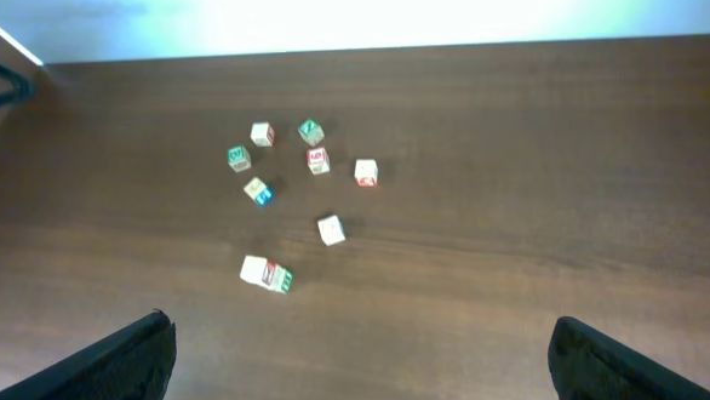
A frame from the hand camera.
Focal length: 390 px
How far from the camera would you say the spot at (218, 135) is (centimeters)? The spot at (218, 135) sits about 75.4 cm away.
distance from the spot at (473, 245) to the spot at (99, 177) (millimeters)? 707 mm
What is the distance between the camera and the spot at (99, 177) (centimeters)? It's roughly 76.8 cm from the lens.
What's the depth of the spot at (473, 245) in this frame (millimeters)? About 561 mm.
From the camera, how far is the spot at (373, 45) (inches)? 30.5 in.
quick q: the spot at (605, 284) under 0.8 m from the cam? Yes
